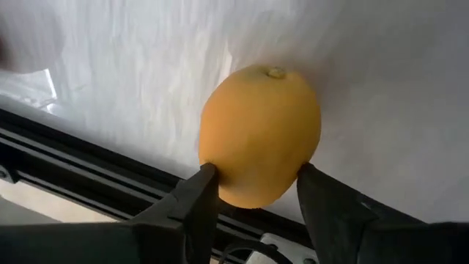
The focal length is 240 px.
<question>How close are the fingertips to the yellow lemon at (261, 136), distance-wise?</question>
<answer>2.6cm</answer>
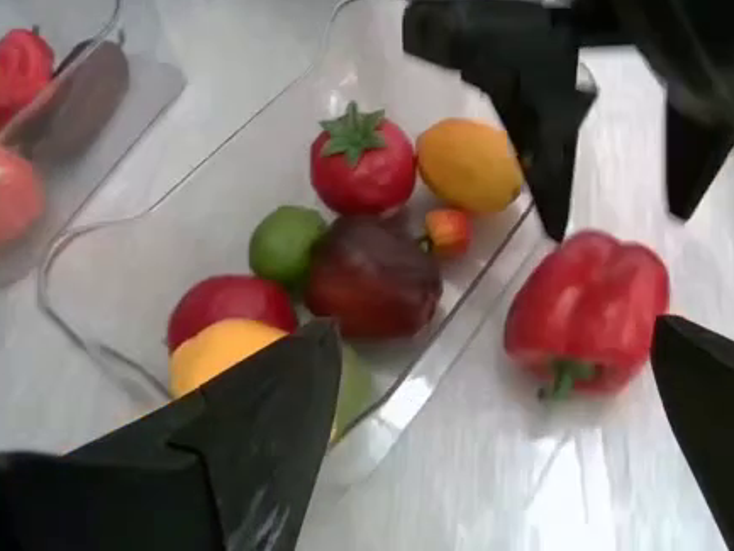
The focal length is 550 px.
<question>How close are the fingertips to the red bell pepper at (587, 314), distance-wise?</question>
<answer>15.9cm</answer>
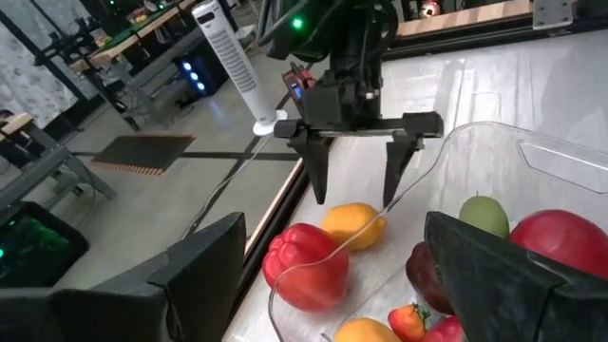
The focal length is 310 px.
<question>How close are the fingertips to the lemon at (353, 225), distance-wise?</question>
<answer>23.3cm</answer>
